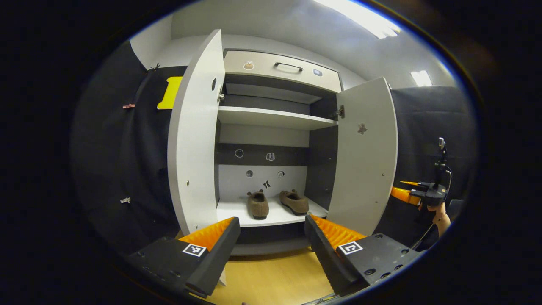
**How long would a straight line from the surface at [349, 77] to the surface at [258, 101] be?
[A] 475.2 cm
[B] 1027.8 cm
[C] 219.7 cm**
[C]

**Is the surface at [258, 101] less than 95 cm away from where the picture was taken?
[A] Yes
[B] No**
[A]

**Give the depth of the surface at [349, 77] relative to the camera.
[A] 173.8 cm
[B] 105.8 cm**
[A]

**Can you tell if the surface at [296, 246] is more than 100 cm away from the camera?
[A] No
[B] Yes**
[A]

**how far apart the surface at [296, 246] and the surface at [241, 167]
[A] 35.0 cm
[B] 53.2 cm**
[B]

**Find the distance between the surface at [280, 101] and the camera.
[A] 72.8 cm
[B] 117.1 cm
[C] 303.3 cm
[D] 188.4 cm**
[A]

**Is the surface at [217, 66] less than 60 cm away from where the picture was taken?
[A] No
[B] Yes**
[B]

